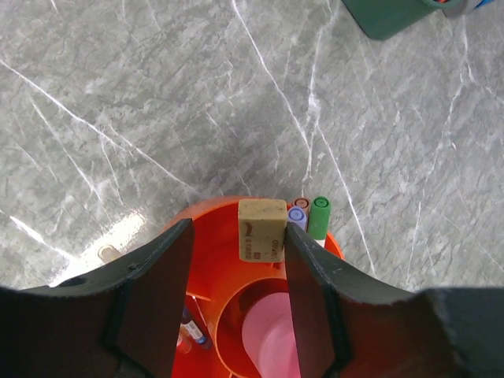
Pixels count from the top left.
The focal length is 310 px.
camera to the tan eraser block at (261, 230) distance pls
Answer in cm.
That's 14.0 cm.
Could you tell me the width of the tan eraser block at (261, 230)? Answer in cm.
Looks like 2.1 cm.
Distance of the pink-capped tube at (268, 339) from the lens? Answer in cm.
It's about 14.6 cm away.
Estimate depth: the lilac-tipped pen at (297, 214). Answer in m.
0.183 m or so.
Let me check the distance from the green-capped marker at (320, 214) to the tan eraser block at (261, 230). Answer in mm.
That's roughly 64 mm.
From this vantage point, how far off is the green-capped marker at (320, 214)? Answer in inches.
The green-capped marker at (320, 214) sits about 7.6 in away.
